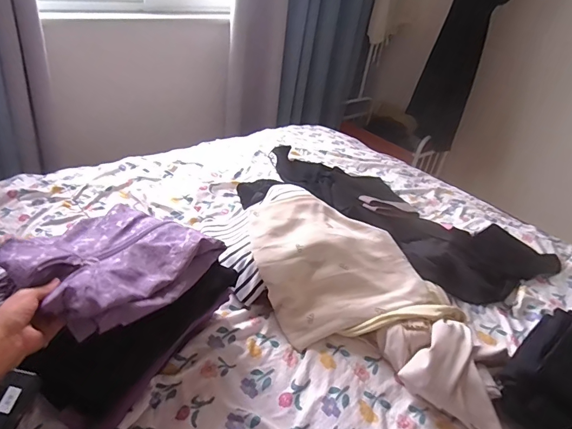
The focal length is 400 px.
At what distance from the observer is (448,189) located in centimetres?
132.8

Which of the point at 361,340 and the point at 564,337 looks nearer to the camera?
the point at 564,337

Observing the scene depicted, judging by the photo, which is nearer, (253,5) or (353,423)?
(353,423)

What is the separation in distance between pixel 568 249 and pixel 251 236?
886 millimetres

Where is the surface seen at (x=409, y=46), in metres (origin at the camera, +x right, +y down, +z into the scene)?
(0.747, -1.030, 2.425)

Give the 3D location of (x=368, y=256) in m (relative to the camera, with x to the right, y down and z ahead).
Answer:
(0.170, 0.085, 0.861)

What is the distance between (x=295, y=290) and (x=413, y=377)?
0.785ft

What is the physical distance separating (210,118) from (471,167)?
1.59m

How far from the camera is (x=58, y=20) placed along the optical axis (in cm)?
127.9

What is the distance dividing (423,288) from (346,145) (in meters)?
0.80

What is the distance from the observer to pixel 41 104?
1391mm

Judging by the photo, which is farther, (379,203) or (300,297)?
(379,203)

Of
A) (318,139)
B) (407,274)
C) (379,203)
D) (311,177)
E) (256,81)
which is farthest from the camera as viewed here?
(256,81)

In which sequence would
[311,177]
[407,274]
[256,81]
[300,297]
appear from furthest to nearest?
[256,81] → [311,177] → [407,274] → [300,297]

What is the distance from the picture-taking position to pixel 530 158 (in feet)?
7.22

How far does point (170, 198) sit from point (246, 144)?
435 millimetres

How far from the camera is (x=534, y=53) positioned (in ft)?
6.83

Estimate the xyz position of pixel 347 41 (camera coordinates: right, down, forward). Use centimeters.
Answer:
(33.4, -95.1, 214.4)

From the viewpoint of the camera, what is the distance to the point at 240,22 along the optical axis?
1.67 meters

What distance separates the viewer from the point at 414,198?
4.122 ft

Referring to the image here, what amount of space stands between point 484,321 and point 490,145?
1768mm

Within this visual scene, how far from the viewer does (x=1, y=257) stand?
21.32 inches

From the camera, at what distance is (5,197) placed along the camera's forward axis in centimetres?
90.8
